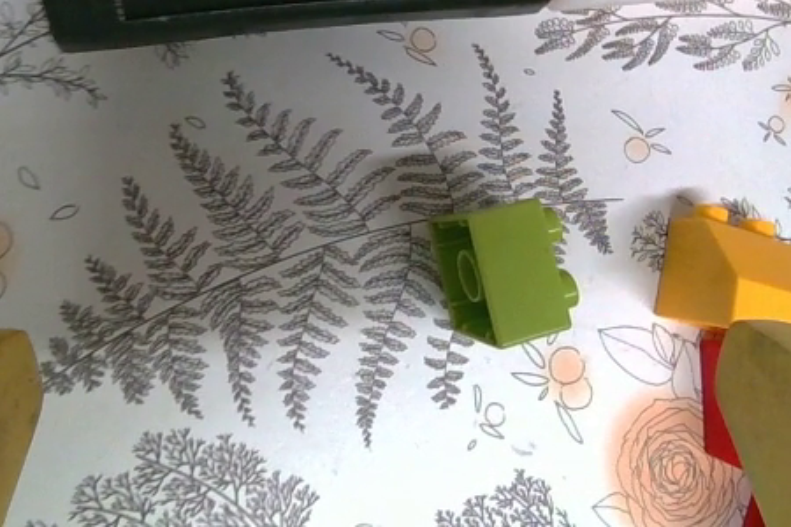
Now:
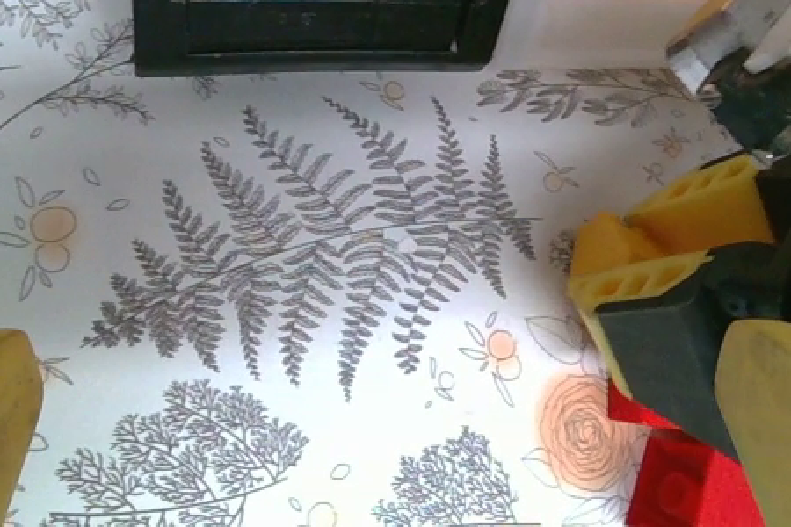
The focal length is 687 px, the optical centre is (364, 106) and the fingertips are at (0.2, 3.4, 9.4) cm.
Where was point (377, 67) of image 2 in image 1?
[394, 18]
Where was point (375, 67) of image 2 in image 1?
[391, 18]
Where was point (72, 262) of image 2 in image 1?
[10, 290]
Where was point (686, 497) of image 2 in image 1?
out of view
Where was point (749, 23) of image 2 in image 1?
out of view
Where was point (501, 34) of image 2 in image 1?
out of view
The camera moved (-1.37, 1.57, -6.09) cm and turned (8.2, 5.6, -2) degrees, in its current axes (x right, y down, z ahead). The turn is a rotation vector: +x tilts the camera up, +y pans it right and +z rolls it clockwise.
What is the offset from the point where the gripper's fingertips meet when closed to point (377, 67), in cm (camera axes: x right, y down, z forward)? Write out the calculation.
Same point in image 1: (394, 18)
Lens distortion: small
With the camera's turn undone = (394, 18) rotated by (-8.2, -5.6, 2) degrees = (328, 117)
Parallax in y = 117 - 67 = 50 px
Pixels from centre = 117 - 106 = 11 px
Depth = (focal length * move down - pixels from centre * move ahead) / parallax = (687 * 1.57 - 11 * (-6.09)) / 50 = (1078.59 - (-66.99)) / 50 = 1145.58 / 50 = 22.9 cm
Right of the camera = (x - centre x) * depth / focal length = (377 - 364) * 22.9 / 687 = 0.4 cm
Down from the camera = (y - centre y) * depth / focal length = (67 - 106) * 22.9 / 687 = -1.3 cm
Offset = (right, down, depth) - fingertips = (0.4, -1.3, 22.9) - (0.2, 3.4, 9.4) = (0.2, -4.7, 13.5) cm
Would closing now pinch that exact spot? no
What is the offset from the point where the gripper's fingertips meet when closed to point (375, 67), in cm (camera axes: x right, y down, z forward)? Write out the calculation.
Same point in image 1: (391, 18)
Lens distortion: small
With the camera's turn undone = (391, 18) rotated by (-8.2, -5.6, 2) degrees = (325, 117)
Parallax in x = 325 - 375 = -50 px
Pixels from centre = 325 - 364 = -39 px
Depth = (focal length * move right - pixels from centre * move ahead) / parallax = (687 * (-1.37) - (-39) * (-6.09)) / (-50) = (-941.19 - 237.51) / (-50) = -1178.7 / (-50) = 23.6 cm
Right of the camera = (x - centre x) * depth / focal length = (375 - 364) * 23.6 / 687 = 0.4 cm
Down from the camera = (y - centre y) * depth / focal length = (67 - 106) * 23.6 / 687 = -1.3 cm
Offset = (right, down, depth) - fingertips = (0.4, -1.3, 23.6) - (0.2, 3.4, 9.4) = (0.2, -4.7, 14.2) cm
Would closing now pinch that exact spot? no
